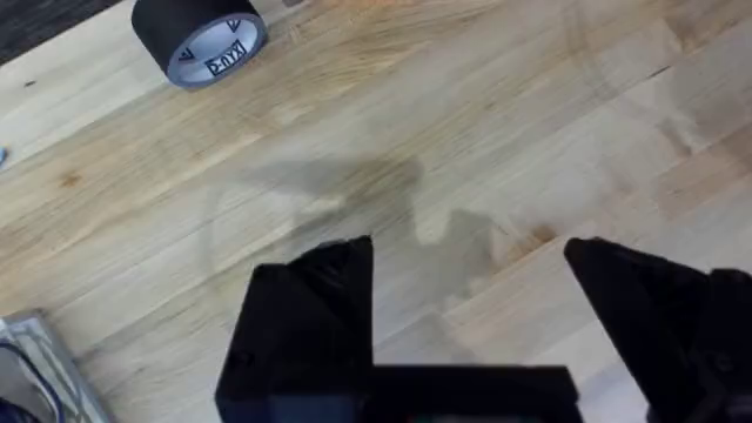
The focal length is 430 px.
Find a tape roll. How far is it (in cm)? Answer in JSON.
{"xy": [220, 45], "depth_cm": 40.0}
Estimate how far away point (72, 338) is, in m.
0.400
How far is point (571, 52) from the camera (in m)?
0.426
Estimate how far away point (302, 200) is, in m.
0.412
